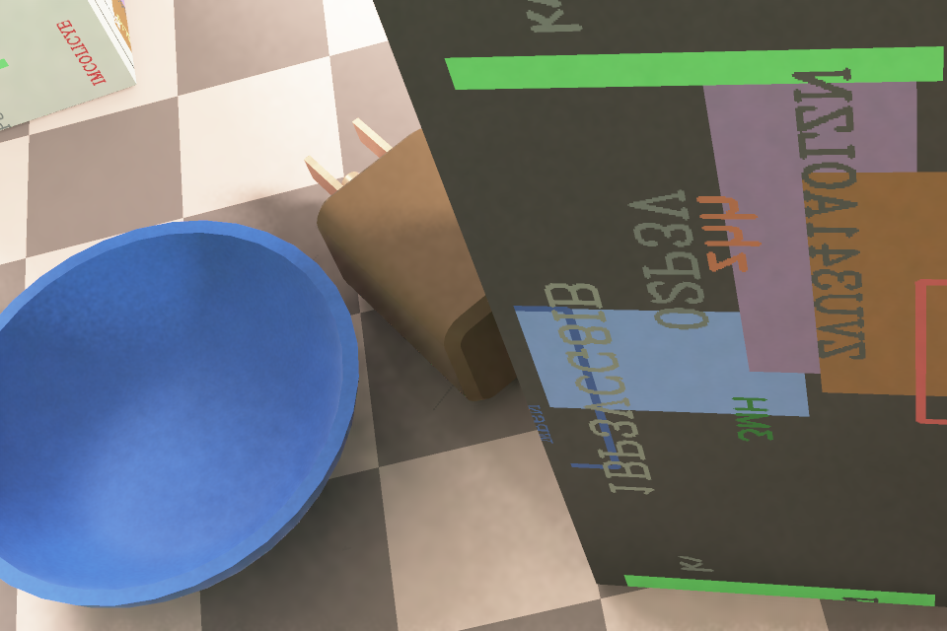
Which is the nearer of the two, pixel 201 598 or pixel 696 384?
pixel 696 384

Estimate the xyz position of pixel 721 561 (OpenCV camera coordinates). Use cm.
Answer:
(4.1, 4.1, 27.6)

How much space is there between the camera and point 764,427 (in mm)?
235

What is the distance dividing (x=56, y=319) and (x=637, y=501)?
133mm

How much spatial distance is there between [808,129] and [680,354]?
51mm

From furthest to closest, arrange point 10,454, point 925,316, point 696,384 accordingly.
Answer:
point 10,454 > point 696,384 > point 925,316

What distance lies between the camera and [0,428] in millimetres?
323

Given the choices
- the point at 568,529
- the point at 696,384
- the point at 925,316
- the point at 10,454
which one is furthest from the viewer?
the point at 10,454

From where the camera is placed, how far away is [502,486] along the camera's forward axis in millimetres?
308

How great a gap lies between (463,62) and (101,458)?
17.4 centimetres

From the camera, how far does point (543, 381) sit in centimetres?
23.5

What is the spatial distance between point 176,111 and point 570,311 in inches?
7.41

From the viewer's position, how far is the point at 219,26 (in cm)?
39.4

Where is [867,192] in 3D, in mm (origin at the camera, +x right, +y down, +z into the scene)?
(44, -14, 187)

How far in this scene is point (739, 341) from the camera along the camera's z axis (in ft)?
0.713

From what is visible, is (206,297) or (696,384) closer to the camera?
(696,384)

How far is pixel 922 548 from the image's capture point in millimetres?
259

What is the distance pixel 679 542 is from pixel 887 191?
0.333 feet

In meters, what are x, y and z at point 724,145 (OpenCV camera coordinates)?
(0.028, -0.019, 0.184)

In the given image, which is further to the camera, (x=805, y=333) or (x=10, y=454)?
(x=10, y=454)

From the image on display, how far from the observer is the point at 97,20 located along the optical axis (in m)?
0.370

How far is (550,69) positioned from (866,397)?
75 millimetres

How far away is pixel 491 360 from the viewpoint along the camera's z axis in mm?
309
